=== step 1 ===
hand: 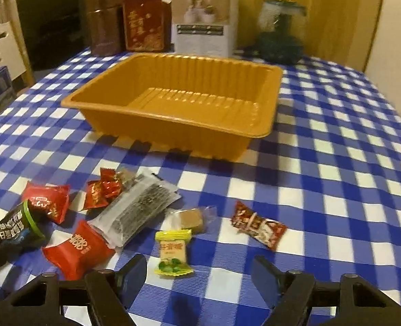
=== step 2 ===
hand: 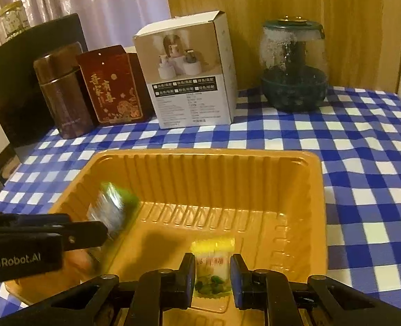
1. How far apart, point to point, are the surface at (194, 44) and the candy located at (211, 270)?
33.7 cm.
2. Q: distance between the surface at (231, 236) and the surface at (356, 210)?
14.7 cm.
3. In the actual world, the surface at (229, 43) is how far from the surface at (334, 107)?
22.9 cm.
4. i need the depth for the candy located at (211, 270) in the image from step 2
13.1 cm.
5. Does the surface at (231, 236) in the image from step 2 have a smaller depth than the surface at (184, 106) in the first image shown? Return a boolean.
True
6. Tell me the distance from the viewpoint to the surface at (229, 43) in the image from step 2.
44.4 cm.
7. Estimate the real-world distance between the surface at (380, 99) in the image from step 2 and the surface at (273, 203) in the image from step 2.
41.4 cm.
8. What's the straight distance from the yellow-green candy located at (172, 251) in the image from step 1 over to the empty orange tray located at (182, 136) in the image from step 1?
14.0 cm.
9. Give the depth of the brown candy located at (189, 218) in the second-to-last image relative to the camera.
23.1 cm.
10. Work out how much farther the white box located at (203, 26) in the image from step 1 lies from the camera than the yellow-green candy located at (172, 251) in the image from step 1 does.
32.6 cm.
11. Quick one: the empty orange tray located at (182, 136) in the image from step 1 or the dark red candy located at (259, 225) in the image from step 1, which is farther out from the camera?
The empty orange tray.
